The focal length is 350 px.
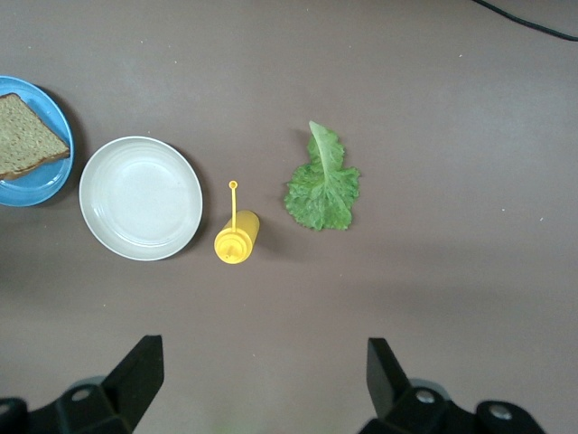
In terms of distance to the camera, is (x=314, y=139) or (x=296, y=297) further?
(x=296, y=297)

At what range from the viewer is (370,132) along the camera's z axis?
54.7 centimetres

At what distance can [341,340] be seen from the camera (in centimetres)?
61.2

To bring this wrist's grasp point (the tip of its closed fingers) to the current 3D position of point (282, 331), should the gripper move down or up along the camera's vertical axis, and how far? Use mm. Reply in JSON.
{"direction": "down", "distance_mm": 138}

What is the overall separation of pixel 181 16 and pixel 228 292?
0.442 metres

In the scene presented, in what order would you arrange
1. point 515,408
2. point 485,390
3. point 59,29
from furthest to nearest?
point 485,390
point 59,29
point 515,408

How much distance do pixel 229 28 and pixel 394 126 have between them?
291 mm

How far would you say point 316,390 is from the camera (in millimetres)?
632

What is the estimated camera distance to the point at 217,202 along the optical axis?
574 mm

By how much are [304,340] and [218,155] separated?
1.149ft

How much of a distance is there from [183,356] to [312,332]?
0.238m

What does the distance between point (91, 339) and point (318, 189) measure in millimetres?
488

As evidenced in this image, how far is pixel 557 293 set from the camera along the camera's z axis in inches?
23.07

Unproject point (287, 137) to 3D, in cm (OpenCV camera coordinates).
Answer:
(-0.6, -12.7, 55.2)

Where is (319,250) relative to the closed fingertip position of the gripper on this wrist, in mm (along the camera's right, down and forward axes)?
(57, -7, 420)

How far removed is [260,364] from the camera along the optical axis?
626mm

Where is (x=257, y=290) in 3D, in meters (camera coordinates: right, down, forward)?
(-0.057, 0.124, 0.600)

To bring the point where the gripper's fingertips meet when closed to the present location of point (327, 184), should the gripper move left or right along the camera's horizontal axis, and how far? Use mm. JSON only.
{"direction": "right", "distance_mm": 67}

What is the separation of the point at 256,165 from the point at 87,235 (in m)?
0.314

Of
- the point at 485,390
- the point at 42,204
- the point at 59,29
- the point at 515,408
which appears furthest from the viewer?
the point at 485,390

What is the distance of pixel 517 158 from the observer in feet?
1.796

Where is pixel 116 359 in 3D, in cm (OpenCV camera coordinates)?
(-31.7, 25.7, 63.1)

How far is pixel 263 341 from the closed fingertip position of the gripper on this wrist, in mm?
481

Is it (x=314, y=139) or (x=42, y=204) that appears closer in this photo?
(x=314, y=139)

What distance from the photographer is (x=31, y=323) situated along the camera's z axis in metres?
0.622

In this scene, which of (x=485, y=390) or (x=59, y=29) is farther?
(x=485, y=390)

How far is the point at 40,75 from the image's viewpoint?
0.544 metres
